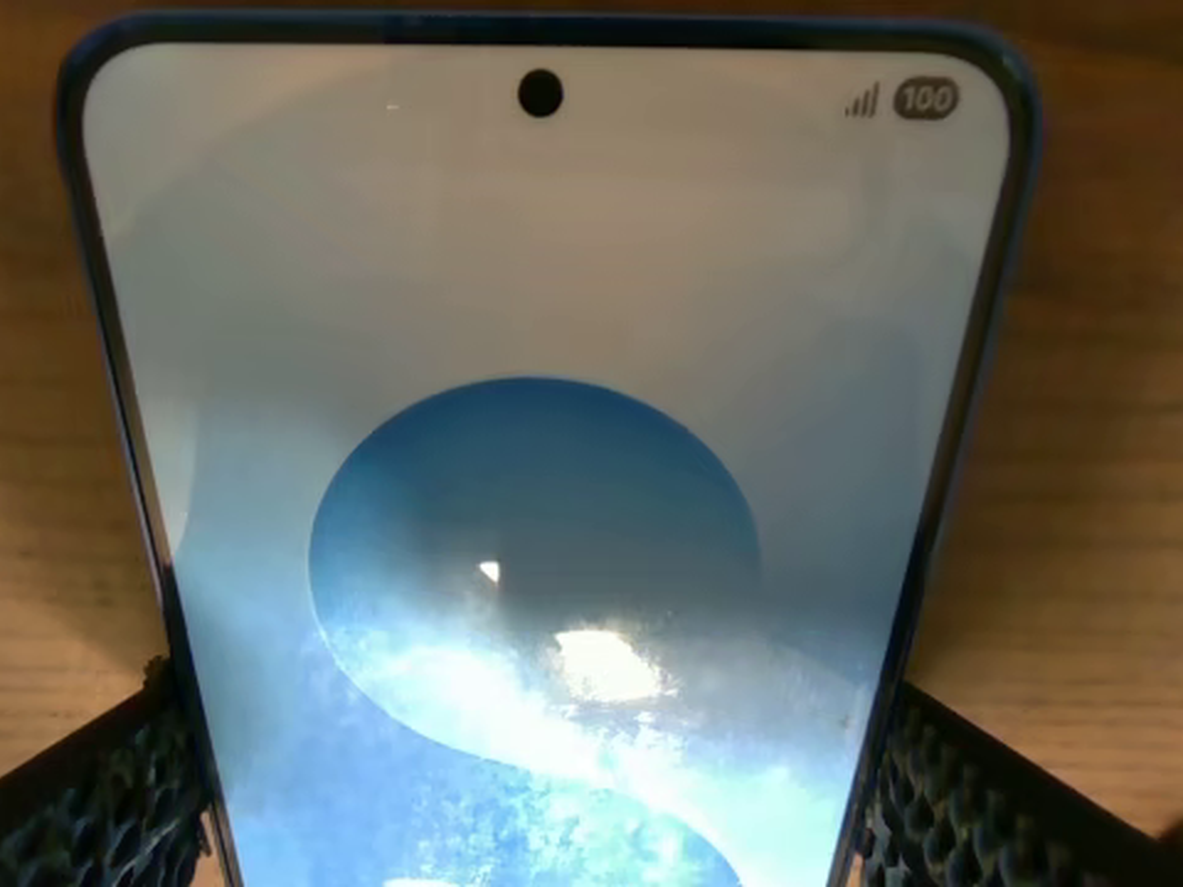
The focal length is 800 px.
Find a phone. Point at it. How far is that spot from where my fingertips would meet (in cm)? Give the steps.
Where the fingertips would meet: at (527, 727), depth: about 9.5 cm
Phone: at (548, 272), depth: about 6.4 cm
Ahead = object depth - fingertip depth = 6.4 - 9.5 = -3.1 cm
Right of the fingertips: about 0.2 cm
Down from the fingertips: about -4.7 cm
Straight-line distance = sqrt(ahead^2 + right^2 + down^2) = sqrt((-3.1)^2 + 0.2^2 + (-4.7)^2) = 5.6 cm
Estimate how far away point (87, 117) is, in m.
0.06
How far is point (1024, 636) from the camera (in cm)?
8.8
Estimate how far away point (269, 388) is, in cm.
6.9
